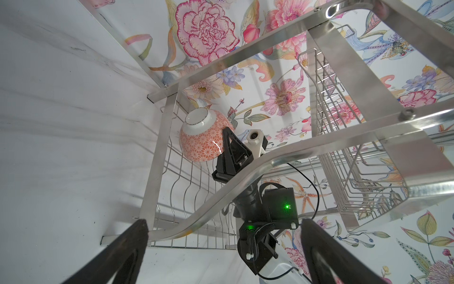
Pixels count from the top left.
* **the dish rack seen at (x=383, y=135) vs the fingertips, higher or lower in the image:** Higher
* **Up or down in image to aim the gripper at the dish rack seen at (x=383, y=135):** Up
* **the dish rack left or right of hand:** Right
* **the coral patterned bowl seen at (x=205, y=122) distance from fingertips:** 0.21 meters
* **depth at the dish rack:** 0.14 meters
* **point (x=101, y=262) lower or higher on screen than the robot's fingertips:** Lower
